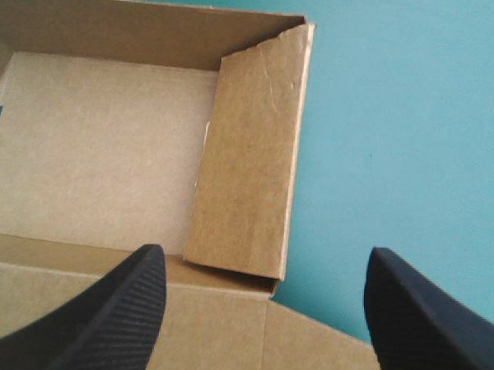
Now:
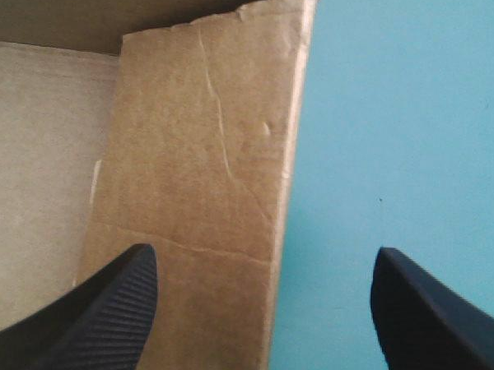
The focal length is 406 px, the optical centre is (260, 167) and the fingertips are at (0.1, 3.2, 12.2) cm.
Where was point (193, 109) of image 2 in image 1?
[257, 85]
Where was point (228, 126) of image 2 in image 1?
[274, 88]
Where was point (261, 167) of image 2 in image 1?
[289, 102]
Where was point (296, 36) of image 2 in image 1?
[305, 42]
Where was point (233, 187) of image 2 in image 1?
[276, 115]
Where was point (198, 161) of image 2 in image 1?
[260, 108]
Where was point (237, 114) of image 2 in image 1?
[278, 82]
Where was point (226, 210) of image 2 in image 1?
[273, 126]
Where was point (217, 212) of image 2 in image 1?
[269, 128]
